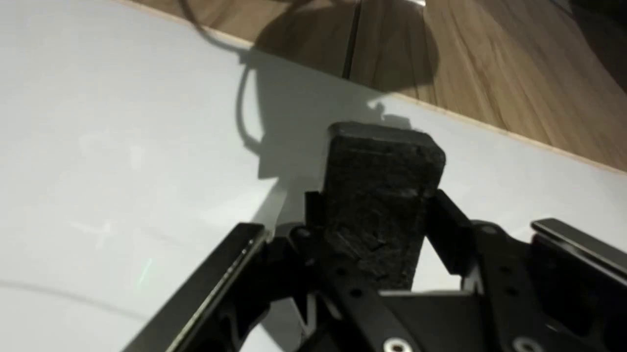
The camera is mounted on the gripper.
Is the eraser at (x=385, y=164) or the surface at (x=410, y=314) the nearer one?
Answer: The surface at (x=410, y=314) is in front.
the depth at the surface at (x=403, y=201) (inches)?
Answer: 6.0 inches.
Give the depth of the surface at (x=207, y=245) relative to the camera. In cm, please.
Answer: Approximately 29.8 centimetres.
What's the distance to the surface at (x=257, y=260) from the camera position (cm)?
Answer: Approximately 11.0 centimetres.
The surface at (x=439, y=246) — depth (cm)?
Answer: I'd say 15.1 centimetres.
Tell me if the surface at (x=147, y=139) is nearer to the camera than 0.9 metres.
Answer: Yes
